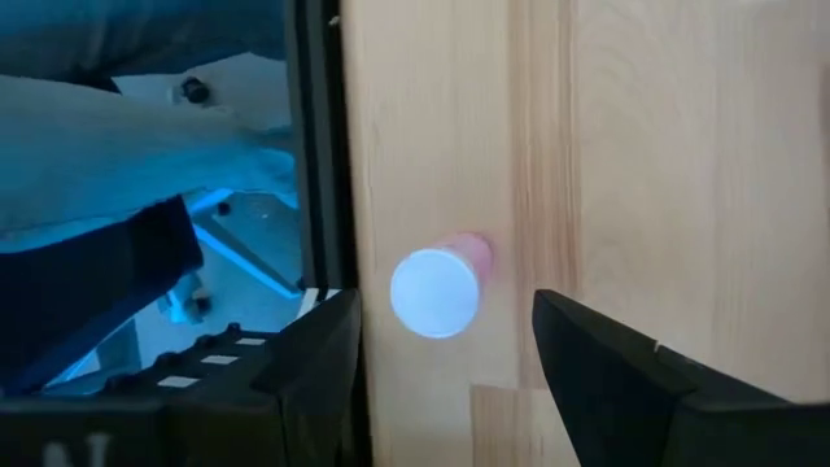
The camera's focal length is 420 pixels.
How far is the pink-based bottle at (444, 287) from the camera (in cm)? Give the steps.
Actual size ≈ 2.6 cm
Endpoints: (430, 246), (461, 331)
Apparent size = √((461 − 430)² + (331 − 246)²) = 90 px
Distance = focal length × actual size ÷ apparent size = 420 × 2.6 ÷ 90 = 12.1 cm
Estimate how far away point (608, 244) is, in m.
0.162
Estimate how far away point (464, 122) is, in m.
0.174
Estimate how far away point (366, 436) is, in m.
0.207
